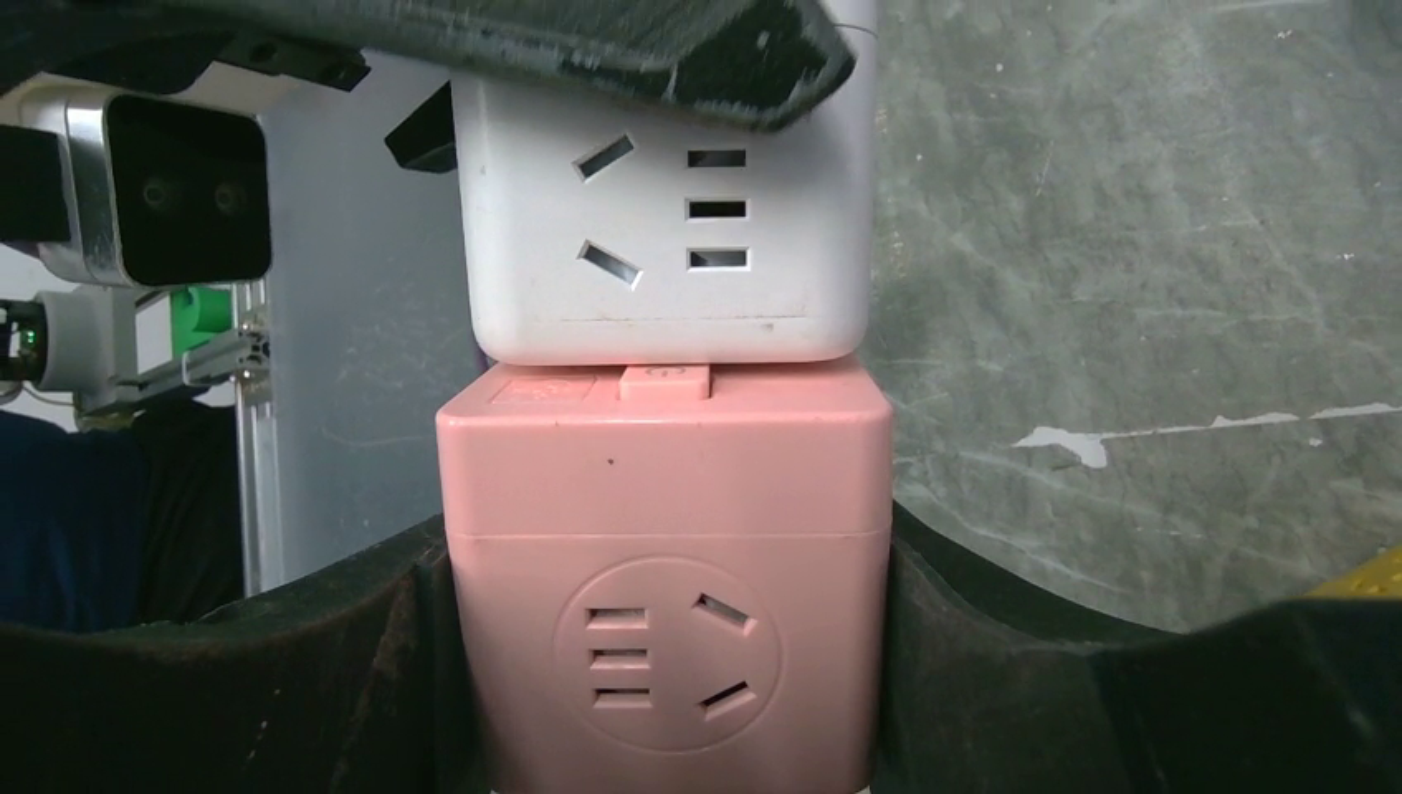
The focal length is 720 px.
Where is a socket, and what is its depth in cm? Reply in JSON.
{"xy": [668, 235], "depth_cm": 9.3}
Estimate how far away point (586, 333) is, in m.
0.096
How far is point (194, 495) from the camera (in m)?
0.859
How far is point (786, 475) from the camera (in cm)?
9.0
